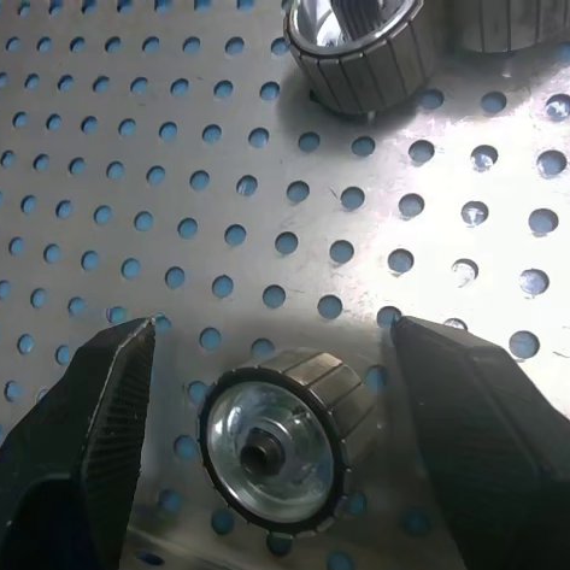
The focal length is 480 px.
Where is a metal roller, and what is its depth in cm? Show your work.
Location: (288, 422)
Edge pixels: (206, 398), (352, 468)
Size in the image = √((352 − 206)² + (468 − 398)²) = 162 px
Real size ≈ 3.1 cm
Depth = focal length × real size / size in the image = 480 × 3.1 / 162 = 9.2 cm
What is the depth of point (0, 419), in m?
0.141
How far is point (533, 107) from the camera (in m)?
0.108
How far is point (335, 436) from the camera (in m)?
0.082
